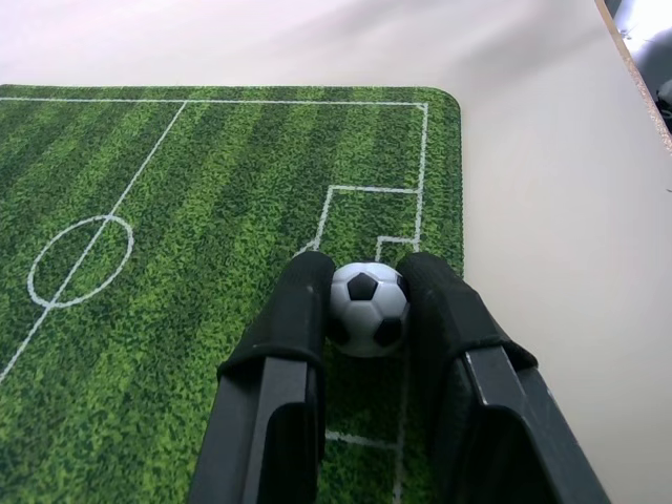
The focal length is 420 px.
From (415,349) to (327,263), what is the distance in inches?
1.03

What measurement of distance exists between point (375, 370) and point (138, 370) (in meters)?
0.06

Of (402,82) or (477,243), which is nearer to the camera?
(477,243)

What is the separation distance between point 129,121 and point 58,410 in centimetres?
12.9

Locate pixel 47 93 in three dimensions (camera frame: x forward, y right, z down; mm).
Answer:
(208, -147, -82)

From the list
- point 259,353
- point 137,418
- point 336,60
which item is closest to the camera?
point 259,353

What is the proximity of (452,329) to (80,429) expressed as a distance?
8.7 cm

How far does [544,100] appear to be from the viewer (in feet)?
0.53

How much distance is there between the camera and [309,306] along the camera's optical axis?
71 mm

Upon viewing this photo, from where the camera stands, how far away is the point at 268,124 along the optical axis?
163 millimetres

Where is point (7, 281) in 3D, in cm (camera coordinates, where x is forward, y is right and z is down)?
(12.7, -10.2, 0.9)

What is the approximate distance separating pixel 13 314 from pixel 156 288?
0.142 feet

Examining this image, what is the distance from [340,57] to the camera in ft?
0.64

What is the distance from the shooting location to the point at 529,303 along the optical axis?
110mm

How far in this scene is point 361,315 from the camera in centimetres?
8.5

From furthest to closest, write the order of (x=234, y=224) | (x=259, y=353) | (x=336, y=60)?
(x=336, y=60) > (x=234, y=224) > (x=259, y=353)

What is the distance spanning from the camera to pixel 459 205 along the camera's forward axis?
0.417ft

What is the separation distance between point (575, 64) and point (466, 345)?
0.565 ft

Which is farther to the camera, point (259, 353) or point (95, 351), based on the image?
point (95, 351)

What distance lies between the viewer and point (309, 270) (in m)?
0.08

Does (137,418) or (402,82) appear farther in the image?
(402,82)

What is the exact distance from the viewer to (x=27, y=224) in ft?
0.47

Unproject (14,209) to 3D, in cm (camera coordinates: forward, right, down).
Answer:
(15.1, -11.9, -1.6)
